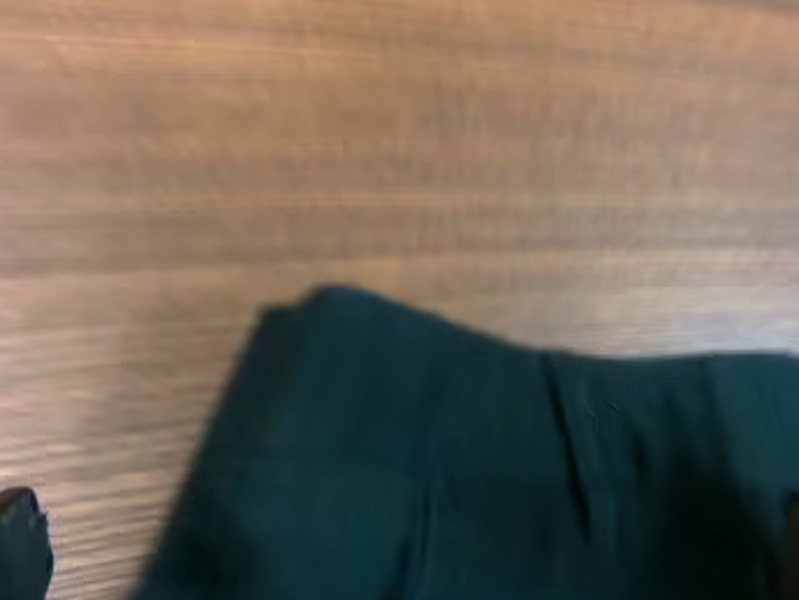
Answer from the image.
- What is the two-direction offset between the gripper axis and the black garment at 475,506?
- 15 mm to the right, then 67 mm down
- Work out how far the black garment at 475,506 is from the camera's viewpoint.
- 190 mm
